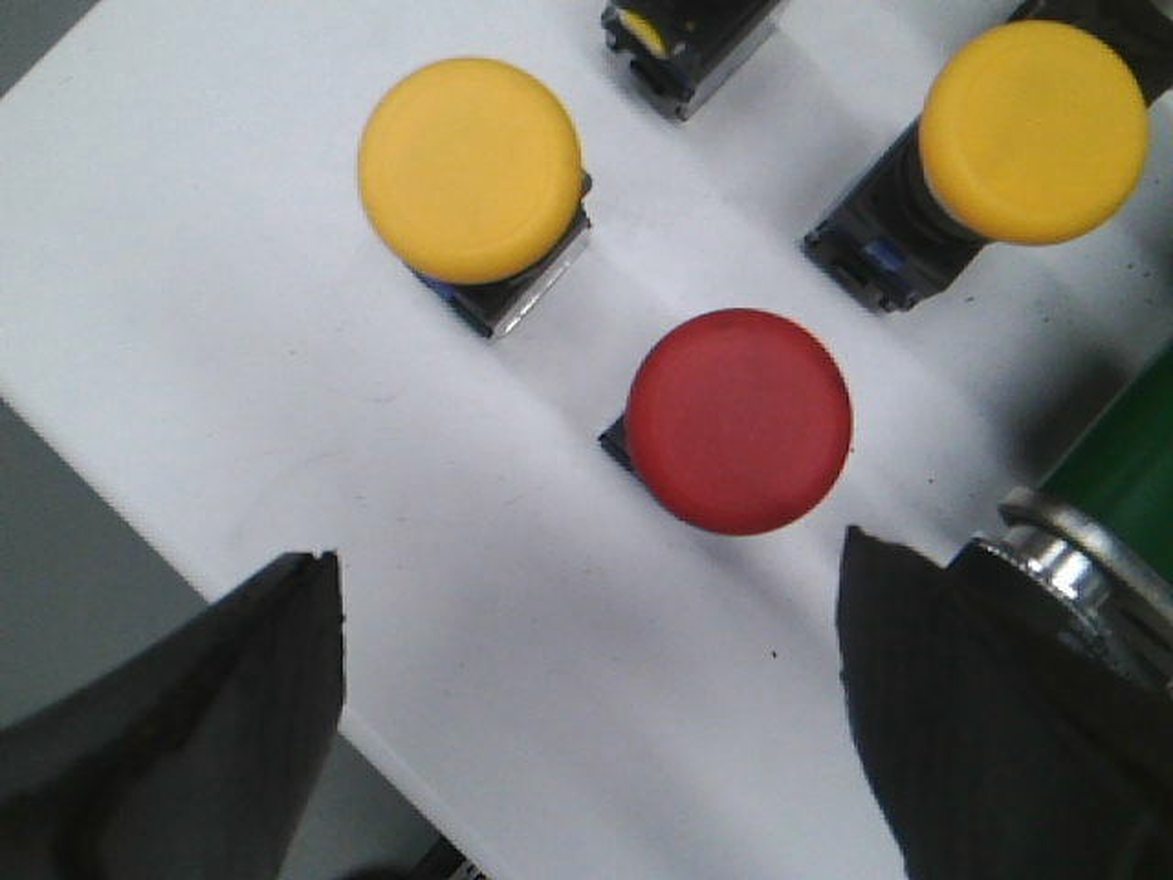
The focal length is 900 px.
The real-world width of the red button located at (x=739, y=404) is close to 38 millimeters.
